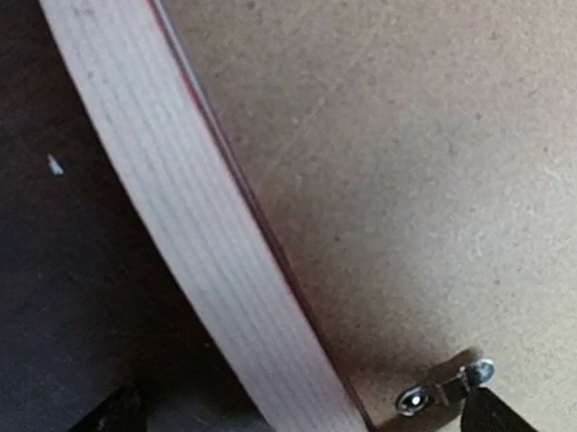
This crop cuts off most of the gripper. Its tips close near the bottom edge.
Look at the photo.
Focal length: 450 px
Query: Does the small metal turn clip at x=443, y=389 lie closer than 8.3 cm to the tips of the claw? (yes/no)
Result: Yes.
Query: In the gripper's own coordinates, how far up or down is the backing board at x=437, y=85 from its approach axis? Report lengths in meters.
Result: Up by 0.067 m.
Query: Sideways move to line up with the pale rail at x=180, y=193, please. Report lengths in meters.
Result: Left by 0.021 m.
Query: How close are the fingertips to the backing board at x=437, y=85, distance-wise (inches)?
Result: 3.1 in.
